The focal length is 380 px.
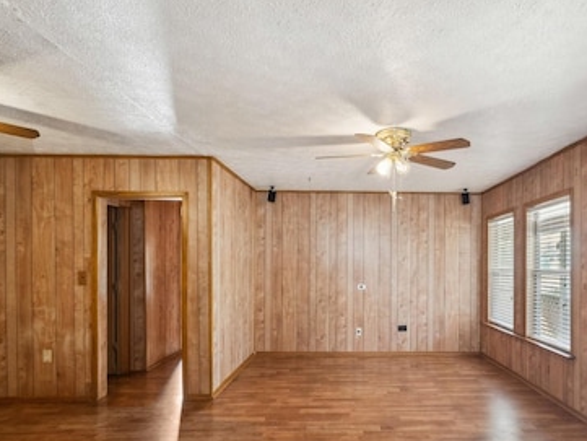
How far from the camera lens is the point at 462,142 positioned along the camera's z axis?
259 centimetres

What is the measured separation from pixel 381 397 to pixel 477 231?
10.4ft

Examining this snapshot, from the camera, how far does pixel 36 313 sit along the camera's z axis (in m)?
4.38

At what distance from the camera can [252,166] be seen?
4.60m

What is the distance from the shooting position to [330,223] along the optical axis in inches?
229

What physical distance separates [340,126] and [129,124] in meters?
1.68

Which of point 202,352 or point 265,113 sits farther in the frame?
point 202,352

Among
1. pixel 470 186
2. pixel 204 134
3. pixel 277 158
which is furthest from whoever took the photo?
pixel 470 186

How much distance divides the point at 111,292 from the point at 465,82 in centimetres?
495

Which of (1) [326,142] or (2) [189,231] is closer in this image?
(1) [326,142]

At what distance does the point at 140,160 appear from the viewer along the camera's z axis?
14.2 feet

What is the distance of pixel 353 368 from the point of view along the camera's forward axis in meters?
4.84

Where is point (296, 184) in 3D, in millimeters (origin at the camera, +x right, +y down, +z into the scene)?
(117, -475, 5517)

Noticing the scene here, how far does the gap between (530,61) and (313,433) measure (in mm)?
3019

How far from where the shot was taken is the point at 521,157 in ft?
12.2

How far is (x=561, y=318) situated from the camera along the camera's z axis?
350cm

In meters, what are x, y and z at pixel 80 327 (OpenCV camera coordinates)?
(-2.14, 1.15, 4.28)

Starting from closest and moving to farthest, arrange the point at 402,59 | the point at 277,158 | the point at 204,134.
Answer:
the point at 402,59 < the point at 204,134 < the point at 277,158

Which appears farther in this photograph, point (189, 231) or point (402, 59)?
point (189, 231)

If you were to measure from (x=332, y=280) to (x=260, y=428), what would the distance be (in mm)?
2874

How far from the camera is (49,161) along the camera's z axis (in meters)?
4.50

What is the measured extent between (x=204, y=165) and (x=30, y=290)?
7.31 feet

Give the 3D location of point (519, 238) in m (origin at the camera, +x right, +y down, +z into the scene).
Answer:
(2.82, 0.22, 4.30)
